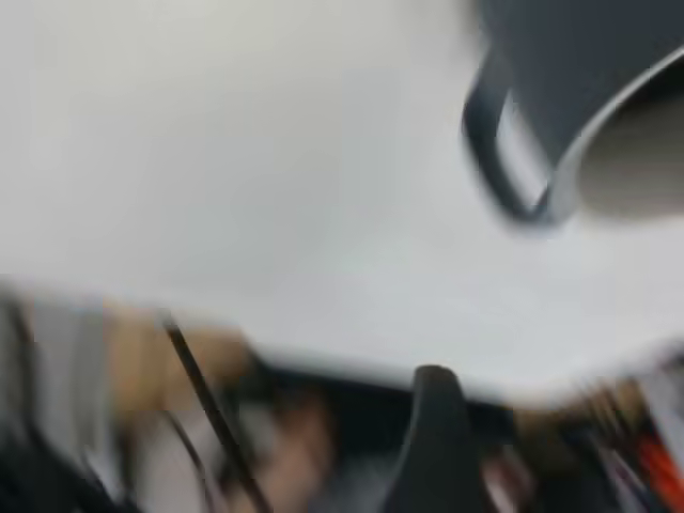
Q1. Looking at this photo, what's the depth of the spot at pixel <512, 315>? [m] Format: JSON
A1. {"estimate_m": 0.501}

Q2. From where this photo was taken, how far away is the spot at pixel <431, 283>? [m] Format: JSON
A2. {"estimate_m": 0.423}

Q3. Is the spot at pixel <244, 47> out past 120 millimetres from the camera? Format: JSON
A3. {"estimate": true}

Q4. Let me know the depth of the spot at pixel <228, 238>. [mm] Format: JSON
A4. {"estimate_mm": 331}

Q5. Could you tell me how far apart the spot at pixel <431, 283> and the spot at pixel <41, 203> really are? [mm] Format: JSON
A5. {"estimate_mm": 236}

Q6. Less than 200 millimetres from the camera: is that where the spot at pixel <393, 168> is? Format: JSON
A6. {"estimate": false}

